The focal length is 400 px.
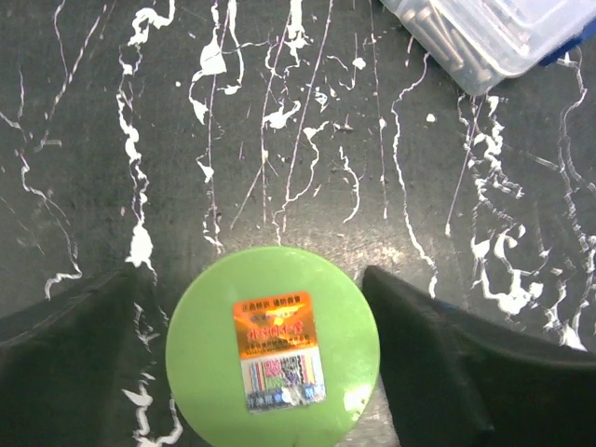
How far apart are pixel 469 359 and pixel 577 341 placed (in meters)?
0.174

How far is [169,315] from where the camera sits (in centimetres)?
19.1

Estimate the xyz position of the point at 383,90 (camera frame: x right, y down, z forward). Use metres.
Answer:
(0.045, -0.072, 0.225)

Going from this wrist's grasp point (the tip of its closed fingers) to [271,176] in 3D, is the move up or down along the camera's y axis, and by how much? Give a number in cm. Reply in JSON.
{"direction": "up", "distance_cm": 4.3}

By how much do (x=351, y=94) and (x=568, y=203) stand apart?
0.422ft

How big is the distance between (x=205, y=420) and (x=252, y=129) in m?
0.156

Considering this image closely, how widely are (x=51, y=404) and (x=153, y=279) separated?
109 millimetres

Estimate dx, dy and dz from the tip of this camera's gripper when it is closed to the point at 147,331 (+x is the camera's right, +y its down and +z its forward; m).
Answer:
(-0.054, 0.034, 0.040)

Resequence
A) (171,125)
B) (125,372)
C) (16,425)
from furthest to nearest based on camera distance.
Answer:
(171,125) → (125,372) → (16,425)

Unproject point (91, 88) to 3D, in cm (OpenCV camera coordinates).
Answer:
(-10.9, -7.2, 20.3)

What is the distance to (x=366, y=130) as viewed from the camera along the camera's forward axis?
0.721ft

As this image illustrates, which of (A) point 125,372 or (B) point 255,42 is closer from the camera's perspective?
(A) point 125,372

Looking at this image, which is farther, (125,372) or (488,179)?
(488,179)

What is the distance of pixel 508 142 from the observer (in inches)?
9.04

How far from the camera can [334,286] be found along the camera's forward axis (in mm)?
93

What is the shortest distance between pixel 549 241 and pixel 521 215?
19mm

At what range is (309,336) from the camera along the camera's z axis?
0.090 m

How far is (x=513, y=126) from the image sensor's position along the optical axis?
0.232 meters

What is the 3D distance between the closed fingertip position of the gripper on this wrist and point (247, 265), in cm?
5.9

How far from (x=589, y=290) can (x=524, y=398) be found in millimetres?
192

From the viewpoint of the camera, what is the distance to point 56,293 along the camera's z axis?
18.5 cm

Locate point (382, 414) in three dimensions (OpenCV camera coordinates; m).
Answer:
(0.040, 0.092, 0.198)

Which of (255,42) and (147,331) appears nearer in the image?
(147,331)

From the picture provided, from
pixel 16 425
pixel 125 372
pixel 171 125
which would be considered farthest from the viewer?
pixel 171 125

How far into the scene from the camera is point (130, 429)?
0.591ft

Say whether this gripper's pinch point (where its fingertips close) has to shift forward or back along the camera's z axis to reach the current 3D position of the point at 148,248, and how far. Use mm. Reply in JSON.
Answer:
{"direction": "forward", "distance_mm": 46}

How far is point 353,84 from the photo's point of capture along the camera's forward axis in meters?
0.223
